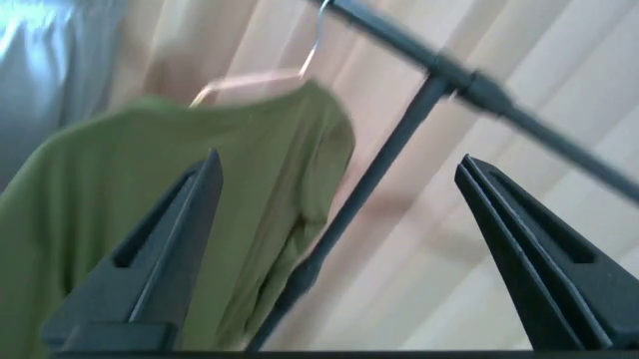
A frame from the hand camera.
Seen from the camera, point x=508, y=325 lies at a depth of 695 millimetres.
Of point x=506, y=320 and point x=595, y=228, the more remote from the camera is point x=506, y=320.
Between point x=547, y=182 and point x=571, y=206, the distance is 71 millimetres.
Going straight from point x=506, y=320 to point x=508, y=325 covers 14 millimetres.
Point x=560, y=184 lies at roughly 550 millimetres from the camera.
The real-world distance between point x=560, y=184 and point x=601, y=233 is approximately 132 millimetres.
